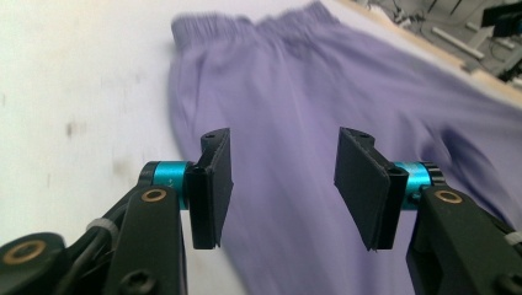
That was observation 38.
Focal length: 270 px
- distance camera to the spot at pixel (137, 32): 11.6 inches
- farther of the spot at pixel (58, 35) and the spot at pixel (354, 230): the spot at pixel (58, 35)
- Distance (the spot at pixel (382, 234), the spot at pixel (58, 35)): 13.0 inches
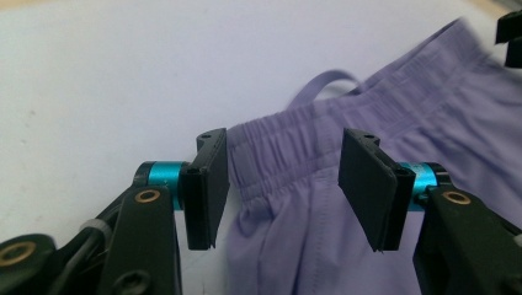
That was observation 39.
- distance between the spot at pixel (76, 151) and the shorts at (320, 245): 5.1 inches
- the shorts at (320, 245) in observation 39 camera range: 4.6 inches
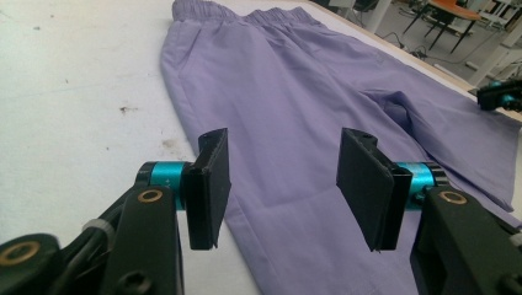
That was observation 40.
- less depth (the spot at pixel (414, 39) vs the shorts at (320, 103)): the shorts at (320, 103)
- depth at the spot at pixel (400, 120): 11.5 inches
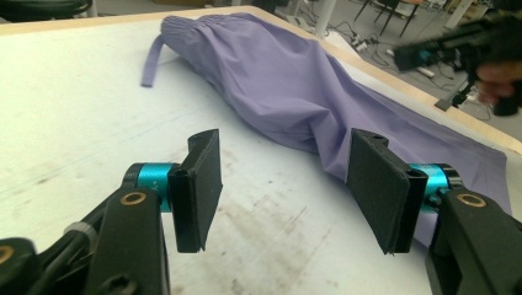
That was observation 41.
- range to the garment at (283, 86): 11.7 inches
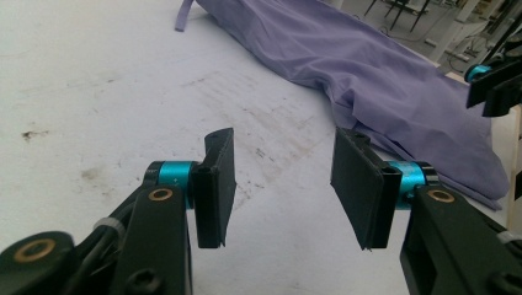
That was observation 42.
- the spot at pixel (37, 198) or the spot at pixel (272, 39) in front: the spot at pixel (37, 198)
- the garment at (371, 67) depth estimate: 11.8 inches
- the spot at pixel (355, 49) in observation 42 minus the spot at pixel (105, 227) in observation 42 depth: 10.8 inches
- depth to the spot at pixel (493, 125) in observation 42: 12.7 inches
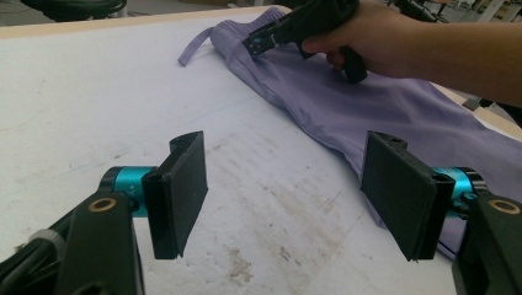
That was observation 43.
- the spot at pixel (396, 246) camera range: 7.6 inches
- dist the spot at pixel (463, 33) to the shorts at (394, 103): 3.9 inches
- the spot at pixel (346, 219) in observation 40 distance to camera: 7.3 inches
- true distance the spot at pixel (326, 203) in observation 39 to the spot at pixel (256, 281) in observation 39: 2.0 inches
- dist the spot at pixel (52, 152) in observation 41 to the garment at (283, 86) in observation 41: 8.5 inches
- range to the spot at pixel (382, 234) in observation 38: 3.2 inches
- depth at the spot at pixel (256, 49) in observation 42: 11.8 inches
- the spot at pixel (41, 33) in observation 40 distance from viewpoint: 10.2 inches
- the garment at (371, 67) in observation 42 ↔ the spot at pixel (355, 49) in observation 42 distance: 2.1 inches
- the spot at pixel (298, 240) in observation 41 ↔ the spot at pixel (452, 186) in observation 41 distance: 4.7 inches
